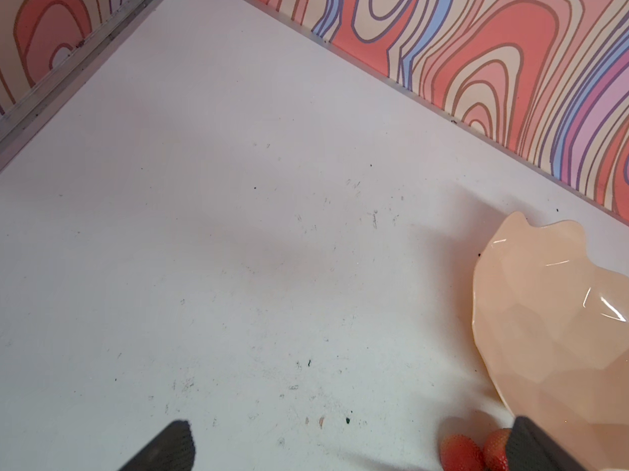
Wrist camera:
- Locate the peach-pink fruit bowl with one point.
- column 560, row 339
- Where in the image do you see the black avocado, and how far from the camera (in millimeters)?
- I can't find the black avocado in this picture.
